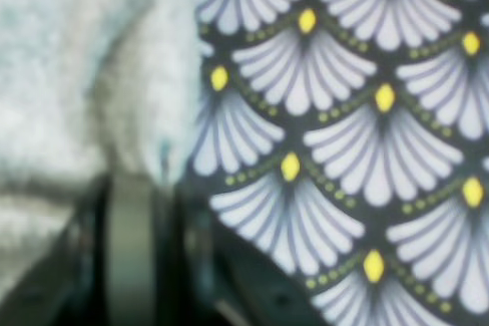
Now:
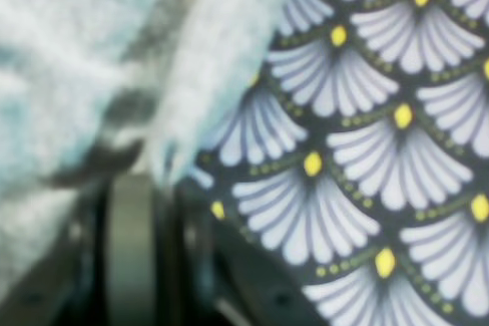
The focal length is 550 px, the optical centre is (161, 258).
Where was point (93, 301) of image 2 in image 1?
on the gripper
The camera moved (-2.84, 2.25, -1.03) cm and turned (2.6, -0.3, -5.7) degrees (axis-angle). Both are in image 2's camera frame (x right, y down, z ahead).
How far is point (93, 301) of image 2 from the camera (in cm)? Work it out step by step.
Same point in image 1: it moves with the camera, so can't triangulate
Depth ≈ 9.4 cm
